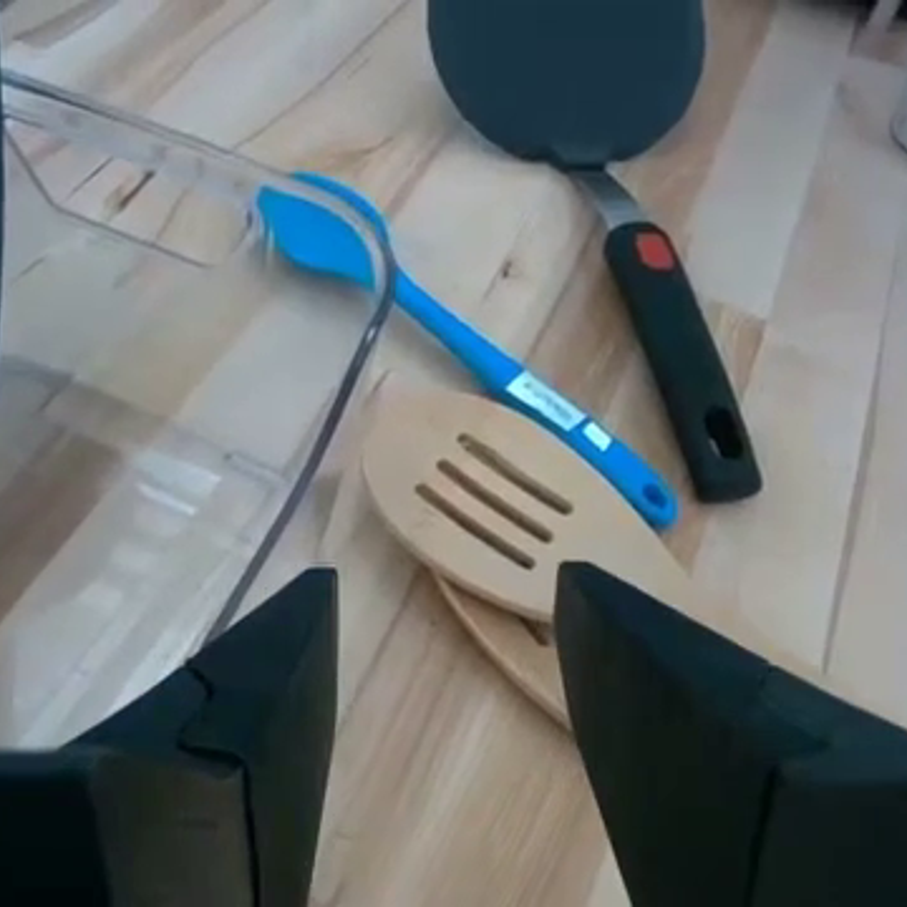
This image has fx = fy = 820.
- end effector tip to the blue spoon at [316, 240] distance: 23cm
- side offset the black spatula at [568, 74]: Right by 7cm
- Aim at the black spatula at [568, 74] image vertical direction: Up
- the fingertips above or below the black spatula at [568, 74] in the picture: Below
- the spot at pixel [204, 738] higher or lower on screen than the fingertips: Lower
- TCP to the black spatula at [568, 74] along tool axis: 31cm
